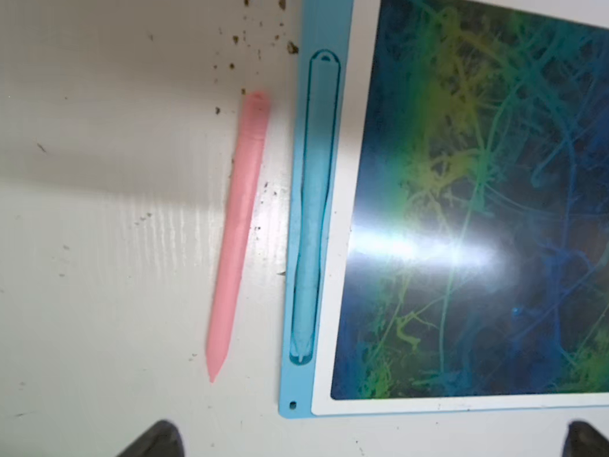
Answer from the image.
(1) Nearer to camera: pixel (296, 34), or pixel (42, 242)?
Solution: pixel (296, 34)
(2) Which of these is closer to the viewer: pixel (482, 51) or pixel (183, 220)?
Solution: pixel (482, 51)
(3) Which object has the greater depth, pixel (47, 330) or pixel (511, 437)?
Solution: pixel (511, 437)
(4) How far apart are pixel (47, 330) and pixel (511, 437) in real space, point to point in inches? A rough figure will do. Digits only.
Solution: 9
